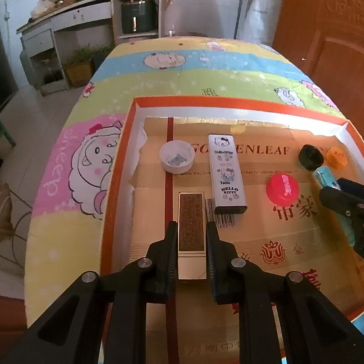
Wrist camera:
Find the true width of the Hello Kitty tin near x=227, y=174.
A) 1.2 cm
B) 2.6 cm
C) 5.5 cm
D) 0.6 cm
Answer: B
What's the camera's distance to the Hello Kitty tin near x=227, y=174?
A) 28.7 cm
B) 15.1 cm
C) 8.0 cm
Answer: B
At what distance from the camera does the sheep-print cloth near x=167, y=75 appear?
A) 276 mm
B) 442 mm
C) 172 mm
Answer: A
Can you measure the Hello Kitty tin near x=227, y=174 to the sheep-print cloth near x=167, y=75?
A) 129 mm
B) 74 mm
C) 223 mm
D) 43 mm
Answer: C
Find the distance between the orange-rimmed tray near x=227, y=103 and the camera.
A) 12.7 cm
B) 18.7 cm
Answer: B
